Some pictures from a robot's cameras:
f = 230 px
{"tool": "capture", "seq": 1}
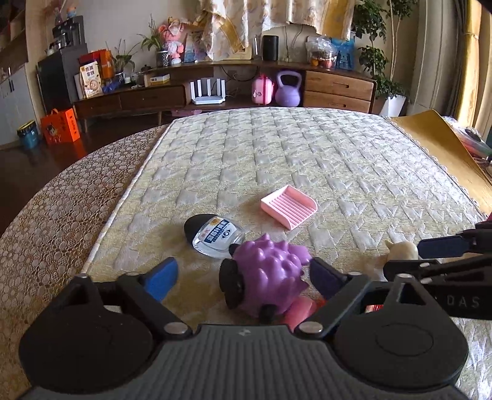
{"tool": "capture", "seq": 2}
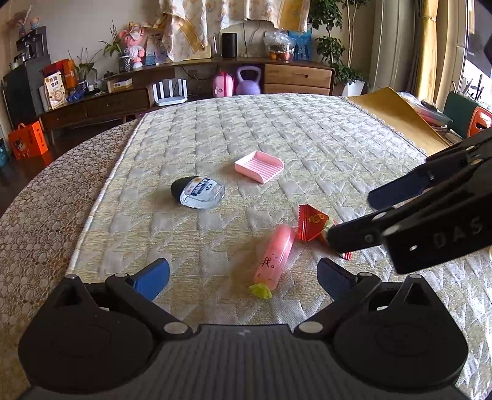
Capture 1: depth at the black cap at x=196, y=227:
19.2 centimetres
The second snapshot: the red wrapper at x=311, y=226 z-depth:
16.9 centimetres
